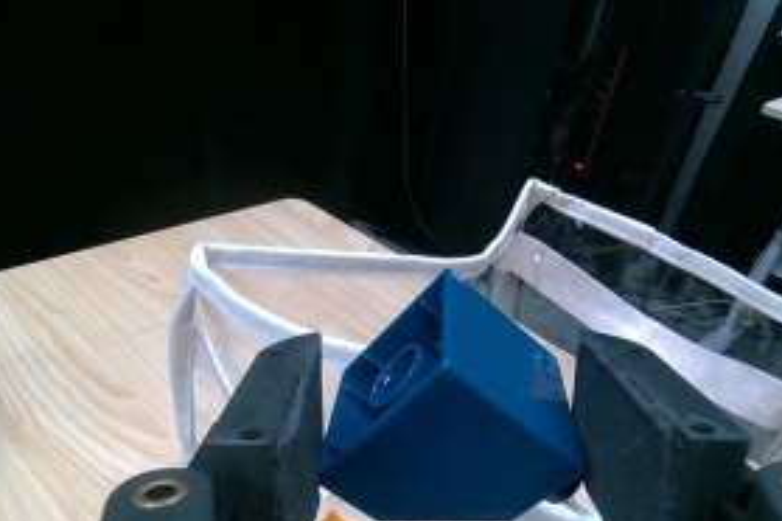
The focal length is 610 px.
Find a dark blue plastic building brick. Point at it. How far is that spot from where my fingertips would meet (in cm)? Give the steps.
Where the fingertips would meet: at (448, 372), depth: about 11.2 cm
Dark blue plastic building brick: at (452, 446), depth: about 9.2 cm
Ahead = object depth - fingertip depth = 9.2 - 11.2 = -2.0 cm
Right of the fingertips: about -0.1 cm
Down from the fingertips: about 1.0 cm
Distance = sqrt(ahead^2 + right^2 + down^2) = sqrt((-2.0)^2 + (-0.1)^2 + 1.0^2) = 2.2 cm
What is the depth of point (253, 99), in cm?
156.8
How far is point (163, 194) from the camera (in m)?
1.527
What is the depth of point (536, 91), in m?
1.509
